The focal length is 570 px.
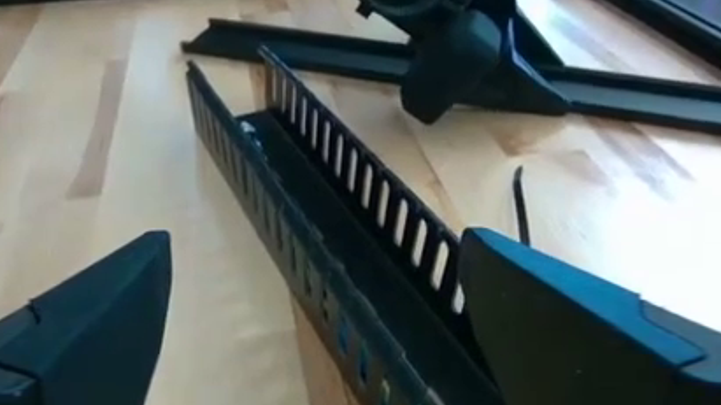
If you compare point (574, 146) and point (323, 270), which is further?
point (574, 146)

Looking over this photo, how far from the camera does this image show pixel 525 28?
0.42 meters

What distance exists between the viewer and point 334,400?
0.704ft

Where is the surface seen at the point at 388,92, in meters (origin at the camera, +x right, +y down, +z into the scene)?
(0.018, -0.077, 0.396)

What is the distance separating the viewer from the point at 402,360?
17.5 cm

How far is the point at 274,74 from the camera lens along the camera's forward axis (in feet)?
1.10

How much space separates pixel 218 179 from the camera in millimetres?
310

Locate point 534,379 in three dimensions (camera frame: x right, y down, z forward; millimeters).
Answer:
(25, 26, 89)

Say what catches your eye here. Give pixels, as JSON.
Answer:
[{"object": "thin bendy cables", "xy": [521, 207]}]

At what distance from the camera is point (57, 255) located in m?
0.26

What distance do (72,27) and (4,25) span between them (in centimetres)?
6.7

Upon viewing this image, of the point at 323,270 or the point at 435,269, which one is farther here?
the point at 435,269

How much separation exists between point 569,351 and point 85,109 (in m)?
0.36

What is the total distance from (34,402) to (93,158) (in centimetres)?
29.9

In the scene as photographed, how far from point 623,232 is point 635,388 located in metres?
0.24

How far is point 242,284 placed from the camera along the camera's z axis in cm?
25.4

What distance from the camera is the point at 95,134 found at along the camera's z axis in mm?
340
